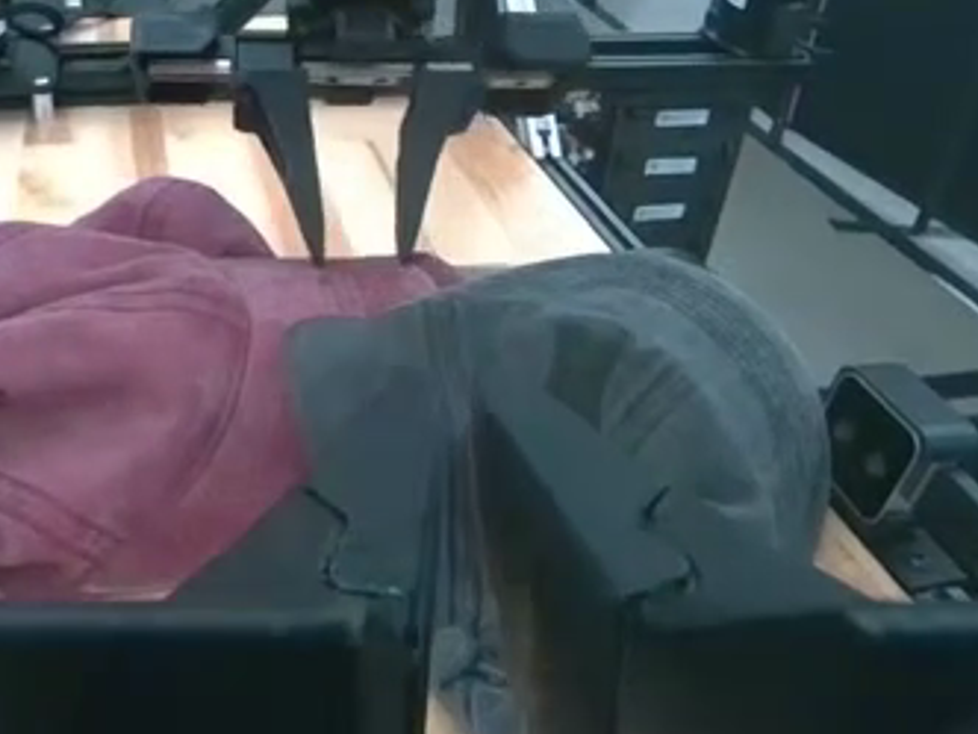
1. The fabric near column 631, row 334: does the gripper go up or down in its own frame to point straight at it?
down
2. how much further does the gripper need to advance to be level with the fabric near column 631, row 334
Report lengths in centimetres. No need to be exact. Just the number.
18
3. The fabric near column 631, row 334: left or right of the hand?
right
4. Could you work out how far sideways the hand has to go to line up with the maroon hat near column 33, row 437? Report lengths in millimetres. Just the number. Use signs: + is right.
-117
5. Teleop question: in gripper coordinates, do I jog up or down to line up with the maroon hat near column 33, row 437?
down
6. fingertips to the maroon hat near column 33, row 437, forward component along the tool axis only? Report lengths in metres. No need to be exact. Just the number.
0.16
